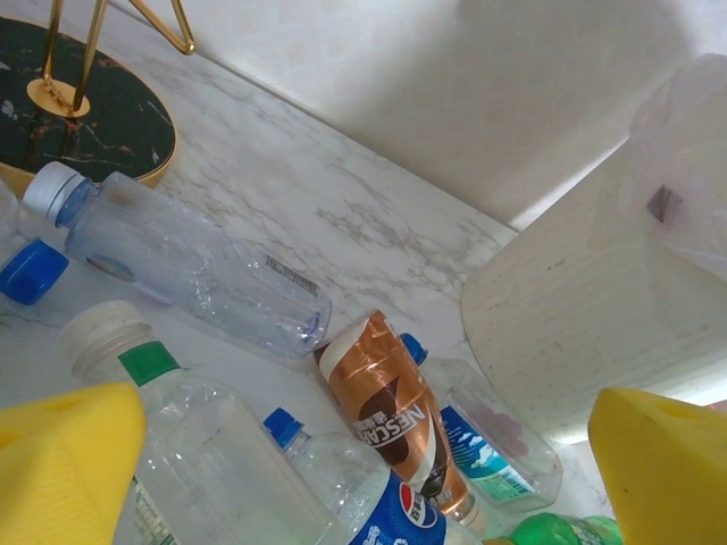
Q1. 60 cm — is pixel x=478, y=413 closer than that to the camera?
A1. yes

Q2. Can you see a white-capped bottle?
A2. yes

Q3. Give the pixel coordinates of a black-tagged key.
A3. No black-tagged key in view, so I can't say.

